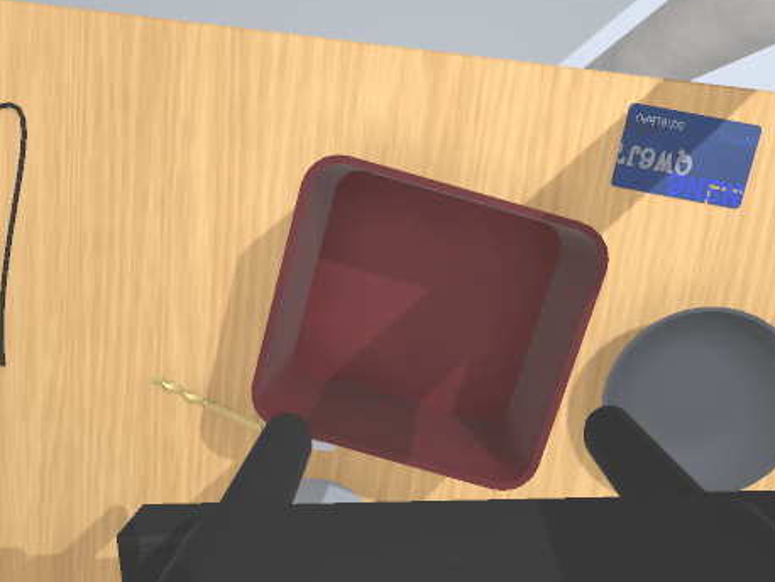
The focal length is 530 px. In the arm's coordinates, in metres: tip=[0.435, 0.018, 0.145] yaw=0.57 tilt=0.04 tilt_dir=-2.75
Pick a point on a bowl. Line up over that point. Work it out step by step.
Bowl: pixel (713, 393)
Where the gripper would land: (435, 292)
Gap right in the picture: about 0.190 m
Gap up in the picture: about -0.074 m
Picture right, in the arm's axes = (cos(yaw), sin(yaw)) = (cos(0.57), sin(0.57)) = (0.842, 0.540)
Picture up, in the arm's axes = (-sin(yaw), cos(yaw)) = (-0.540, 0.842)
Move = gap right * picture right + gap up * picture up = 0.190 * (0.842, 0.540) + (-0.074) * (-0.540, 0.842) = (0.200, 0.040) m
New position = tip + move = (0.435, 0.018) + (0.200, 0.040) = (0.635, 0.058) m
Distance to move = sqrt(0.200^2 + 0.040^2) = 0.204 m
Already lined up (within 0.02 m)? 0.204 >= 0.02, so no
